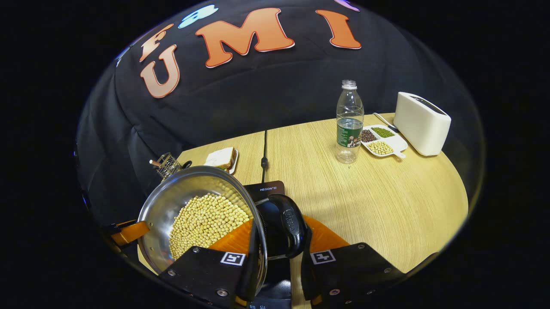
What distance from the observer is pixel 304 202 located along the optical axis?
0.915ft

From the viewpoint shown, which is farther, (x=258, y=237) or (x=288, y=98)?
(x=288, y=98)

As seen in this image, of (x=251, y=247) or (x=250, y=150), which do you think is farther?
(x=250, y=150)

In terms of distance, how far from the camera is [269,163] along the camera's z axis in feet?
1.336

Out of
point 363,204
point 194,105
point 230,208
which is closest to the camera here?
point 230,208

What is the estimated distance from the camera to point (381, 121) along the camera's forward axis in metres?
0.431

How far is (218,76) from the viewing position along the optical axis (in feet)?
1.461

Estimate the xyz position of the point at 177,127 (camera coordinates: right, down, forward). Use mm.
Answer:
(-564, -201, 624)

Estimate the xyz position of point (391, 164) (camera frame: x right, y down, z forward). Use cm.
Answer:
(32.1, 1.9, 27.8)

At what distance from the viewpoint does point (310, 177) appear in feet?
1.076

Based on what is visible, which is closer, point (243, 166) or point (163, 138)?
point (243, 166)

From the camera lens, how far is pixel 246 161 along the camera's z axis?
0.441m

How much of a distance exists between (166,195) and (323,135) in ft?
1.614

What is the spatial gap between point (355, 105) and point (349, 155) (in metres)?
0.145

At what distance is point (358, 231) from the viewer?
0.188m

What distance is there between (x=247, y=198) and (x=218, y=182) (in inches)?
3.15

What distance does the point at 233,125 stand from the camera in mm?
634

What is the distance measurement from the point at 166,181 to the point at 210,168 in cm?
11.6

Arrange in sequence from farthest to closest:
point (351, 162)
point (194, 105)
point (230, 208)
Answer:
1. point (194, 105)
2. point (351, 162)
3. point (230, 208)

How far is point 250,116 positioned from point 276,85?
20.5cm

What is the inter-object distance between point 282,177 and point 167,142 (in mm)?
842

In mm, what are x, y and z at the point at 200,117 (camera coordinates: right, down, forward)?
(-377, -230, 592)

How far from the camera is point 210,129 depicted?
0.649 metres
